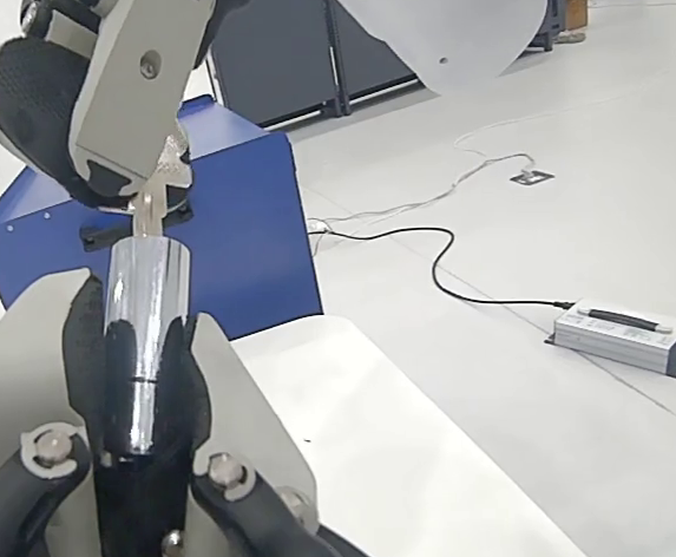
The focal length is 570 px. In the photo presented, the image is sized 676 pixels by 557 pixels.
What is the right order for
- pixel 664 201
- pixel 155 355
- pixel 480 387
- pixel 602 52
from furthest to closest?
pixel 602 52 → pixel 664 201 → pixel 480 387 → pixel 155 355

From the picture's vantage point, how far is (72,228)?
643 mm

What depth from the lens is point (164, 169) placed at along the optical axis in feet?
0.472

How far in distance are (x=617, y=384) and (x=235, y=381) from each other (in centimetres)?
150.9

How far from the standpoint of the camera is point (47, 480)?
7.5 cm

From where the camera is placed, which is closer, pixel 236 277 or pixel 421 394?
pixel 421 394

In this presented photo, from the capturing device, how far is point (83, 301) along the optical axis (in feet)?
0.373

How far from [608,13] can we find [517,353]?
4.818m

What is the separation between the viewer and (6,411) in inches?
3.26

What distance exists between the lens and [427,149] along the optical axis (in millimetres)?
3315

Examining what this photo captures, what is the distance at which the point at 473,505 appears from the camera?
44.0 centimetres

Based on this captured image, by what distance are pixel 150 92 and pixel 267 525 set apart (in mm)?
98

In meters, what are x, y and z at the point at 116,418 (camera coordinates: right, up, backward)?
(-0.043, -0.028, -0.106)

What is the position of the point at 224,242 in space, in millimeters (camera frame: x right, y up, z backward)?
(-136, 46, -709)

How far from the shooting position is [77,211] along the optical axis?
639 millimetres

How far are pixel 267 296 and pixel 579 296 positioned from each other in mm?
1301

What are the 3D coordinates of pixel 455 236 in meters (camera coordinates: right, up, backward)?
(0.412, 0.148, -2.315)

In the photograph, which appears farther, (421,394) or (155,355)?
(421,394)

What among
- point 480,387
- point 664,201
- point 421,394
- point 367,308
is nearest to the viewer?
point 421,394

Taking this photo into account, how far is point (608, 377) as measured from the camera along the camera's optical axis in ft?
4.889

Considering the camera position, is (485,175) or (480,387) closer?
(480,387)

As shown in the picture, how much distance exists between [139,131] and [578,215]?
2.322 metres

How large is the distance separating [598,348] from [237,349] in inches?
44.39
